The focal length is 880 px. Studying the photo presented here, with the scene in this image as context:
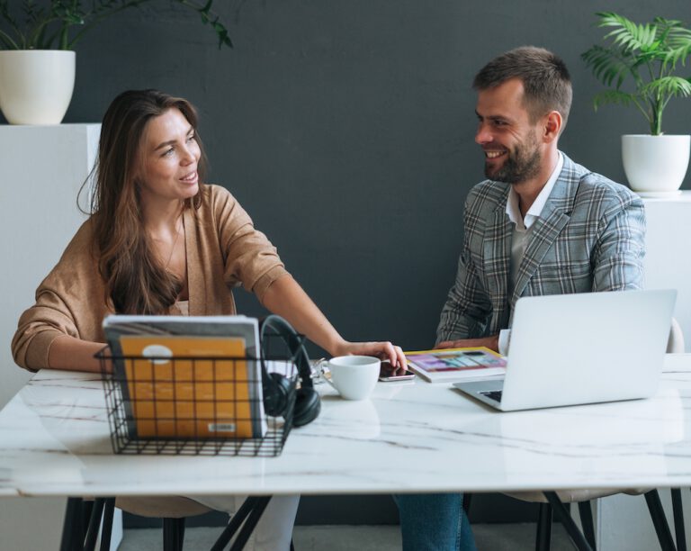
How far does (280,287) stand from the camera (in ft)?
7.09

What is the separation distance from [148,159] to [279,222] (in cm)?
77

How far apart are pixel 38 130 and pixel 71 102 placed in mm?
296

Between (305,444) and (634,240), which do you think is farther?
(634,240)

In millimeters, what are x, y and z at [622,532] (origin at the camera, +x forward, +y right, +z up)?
(2654, 834, -774)

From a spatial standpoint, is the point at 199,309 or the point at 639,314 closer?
the point at 639,314

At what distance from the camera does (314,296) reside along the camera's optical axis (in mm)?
2941

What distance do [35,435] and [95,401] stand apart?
0.62ft

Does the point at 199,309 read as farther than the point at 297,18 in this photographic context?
No

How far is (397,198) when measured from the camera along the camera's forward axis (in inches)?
114

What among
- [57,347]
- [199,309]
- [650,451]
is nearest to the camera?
[650,451]

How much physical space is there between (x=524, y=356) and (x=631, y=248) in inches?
35.4

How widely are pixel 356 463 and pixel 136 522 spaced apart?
1.89m

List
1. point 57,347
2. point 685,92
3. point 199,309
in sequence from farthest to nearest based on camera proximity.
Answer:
1. point 685,92
2. point 199,309
3. point 57,347

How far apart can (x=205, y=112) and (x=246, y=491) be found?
180cm

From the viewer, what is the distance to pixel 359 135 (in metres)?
2.86

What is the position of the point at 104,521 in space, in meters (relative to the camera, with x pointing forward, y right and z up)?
(1.95, -0.53, -0.54)

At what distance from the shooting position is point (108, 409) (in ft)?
4.98

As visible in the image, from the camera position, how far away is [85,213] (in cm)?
242

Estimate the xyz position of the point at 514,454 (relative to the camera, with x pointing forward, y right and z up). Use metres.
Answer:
(1.36, 0.26, -0.28)

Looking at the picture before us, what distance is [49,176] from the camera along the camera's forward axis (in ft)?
8.37

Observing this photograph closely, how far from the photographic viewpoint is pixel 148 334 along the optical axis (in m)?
1.34

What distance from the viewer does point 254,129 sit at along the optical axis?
2830 millimetres
